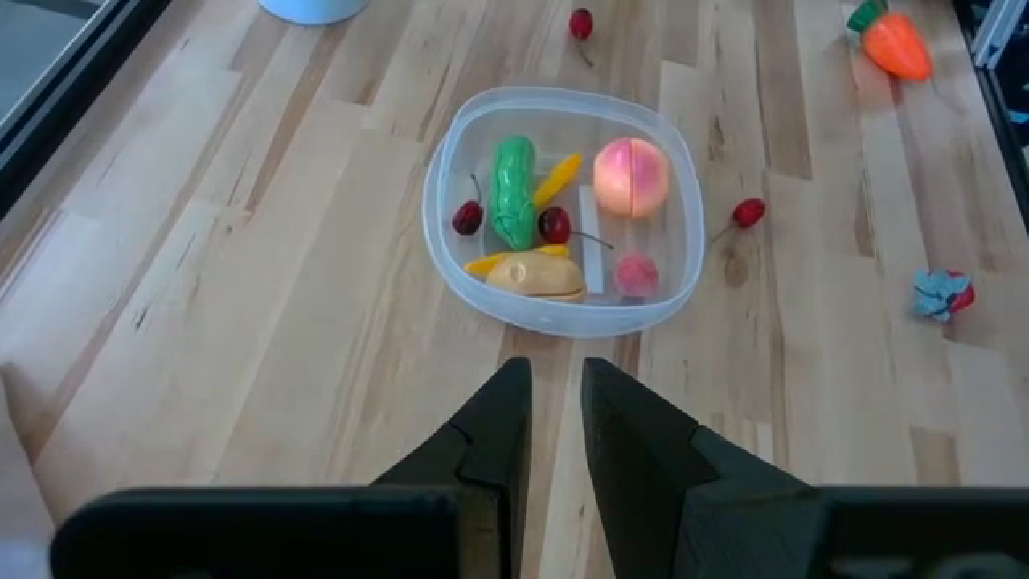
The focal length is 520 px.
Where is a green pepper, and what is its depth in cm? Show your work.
Pixel: (512, 214)
Edge pixels: (491, 193), (531, 193)
Size in the image = 531 - 491 = 40 px
Actual size ≈ 2.6 cm
Depth = focal length · actual size / size in the image = 520 · 2.6 / 40 = 33.8 cm
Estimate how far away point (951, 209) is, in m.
0.424
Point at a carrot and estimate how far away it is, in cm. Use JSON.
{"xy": [891, 39], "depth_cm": 47.8}
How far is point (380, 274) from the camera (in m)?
0.331
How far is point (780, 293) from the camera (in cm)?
36.3
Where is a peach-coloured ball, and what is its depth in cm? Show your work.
Pixel: (631, 163)
Edge pixels: (631, 139), (631, 216)
Size in the image = 216 - 139 = 77 px
Actual size ≈ 5.0 cm
Depth = focal length · actual size / size in the image = 520 · 5.0 / 77 = 33.8 cm
